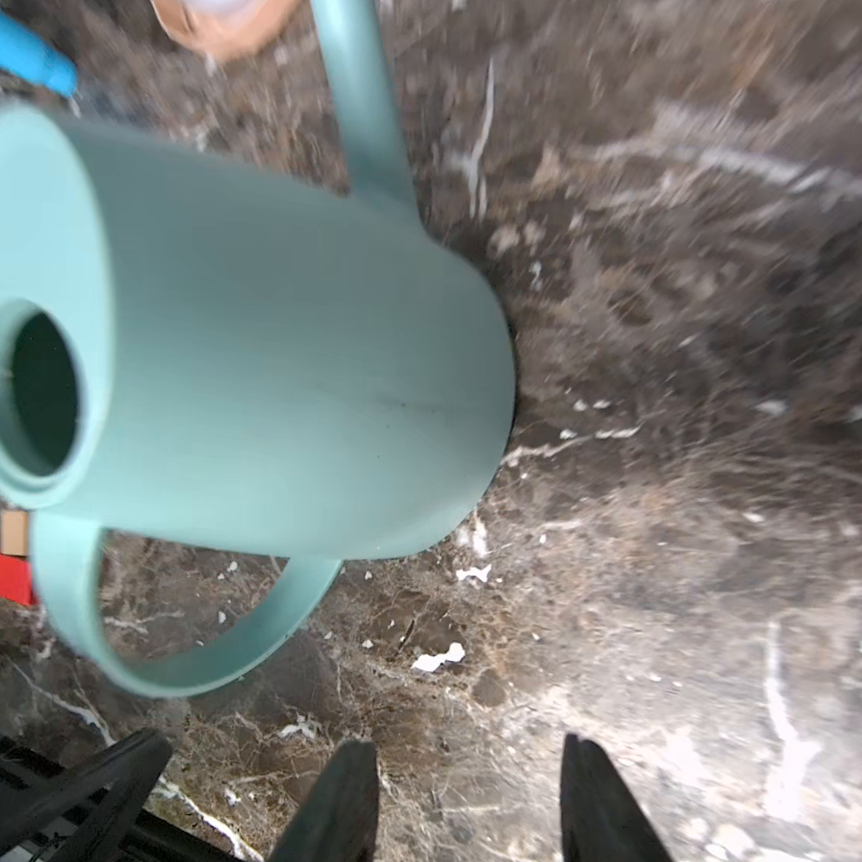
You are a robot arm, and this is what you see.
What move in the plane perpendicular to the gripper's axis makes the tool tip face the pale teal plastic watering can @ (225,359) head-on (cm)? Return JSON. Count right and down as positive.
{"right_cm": -6, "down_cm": -5}
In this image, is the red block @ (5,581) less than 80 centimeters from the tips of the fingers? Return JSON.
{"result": true}
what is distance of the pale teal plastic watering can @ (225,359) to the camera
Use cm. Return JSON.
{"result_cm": 13}
